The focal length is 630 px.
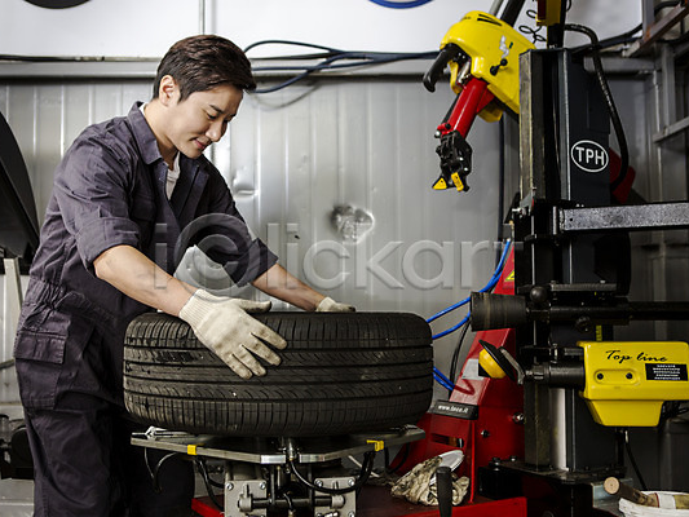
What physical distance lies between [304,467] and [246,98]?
1560mm

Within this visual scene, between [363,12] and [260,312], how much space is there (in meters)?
1.54

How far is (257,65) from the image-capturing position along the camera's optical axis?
7.55 ft

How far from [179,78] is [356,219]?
0.98 meters

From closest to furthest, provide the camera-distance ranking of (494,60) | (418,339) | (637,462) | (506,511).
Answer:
(418,339) < (506,511) < (494,60) < (637,462)

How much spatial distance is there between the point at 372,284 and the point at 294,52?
90cm

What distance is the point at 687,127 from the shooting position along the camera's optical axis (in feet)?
6.86

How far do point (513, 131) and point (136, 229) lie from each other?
1560mm

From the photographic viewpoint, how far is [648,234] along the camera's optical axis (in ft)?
7.57

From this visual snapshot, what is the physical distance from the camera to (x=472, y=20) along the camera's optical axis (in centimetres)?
183

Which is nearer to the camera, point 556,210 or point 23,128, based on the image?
point 556,210

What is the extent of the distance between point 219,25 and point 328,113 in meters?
0.51

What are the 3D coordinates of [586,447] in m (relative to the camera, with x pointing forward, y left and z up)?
(1.46, -0.55, -0.43)

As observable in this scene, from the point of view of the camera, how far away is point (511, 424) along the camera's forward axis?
5.35 feet

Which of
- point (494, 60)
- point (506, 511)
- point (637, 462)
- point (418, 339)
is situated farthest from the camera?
point (637, 462)

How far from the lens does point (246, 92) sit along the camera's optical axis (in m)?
2.35

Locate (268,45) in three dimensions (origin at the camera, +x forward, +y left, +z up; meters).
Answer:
(2.32, 0.28, 0.78)

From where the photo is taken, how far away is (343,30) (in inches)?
91.9

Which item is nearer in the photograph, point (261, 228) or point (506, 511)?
point (506, 511)

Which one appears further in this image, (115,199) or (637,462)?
(637,462)

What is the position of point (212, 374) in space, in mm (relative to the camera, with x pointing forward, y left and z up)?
(1110, 232, -203)

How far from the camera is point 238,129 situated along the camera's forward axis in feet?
7.70

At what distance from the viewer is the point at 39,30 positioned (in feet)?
7.62
